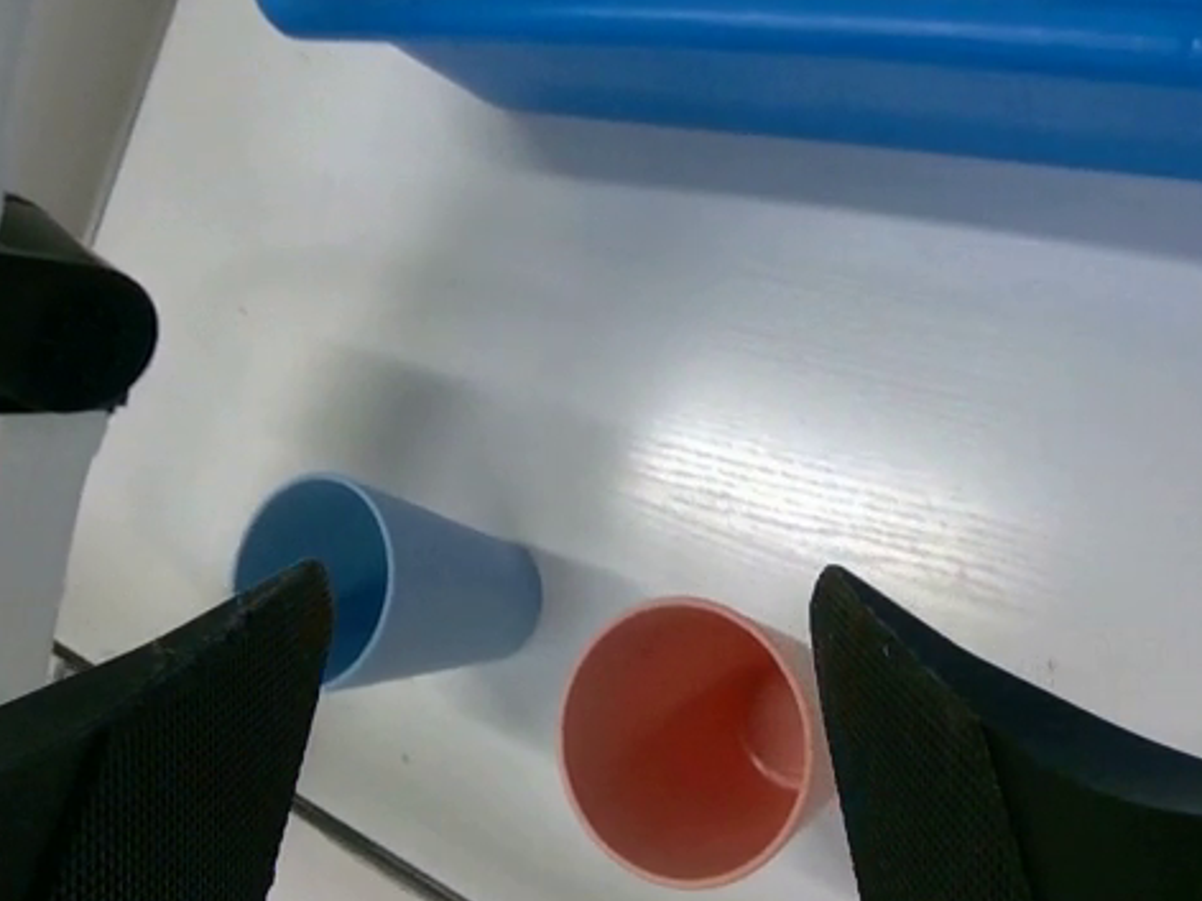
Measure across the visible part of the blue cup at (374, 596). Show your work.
True size ≈ 13.1 cm
Opposite edges: (244, 544), (511, 652)
Size in pixels = √((511 − 244)² + (652 − 544)²) = 288 px
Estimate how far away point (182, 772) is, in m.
0.098
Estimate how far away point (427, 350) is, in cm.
54.8
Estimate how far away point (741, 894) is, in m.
0.415
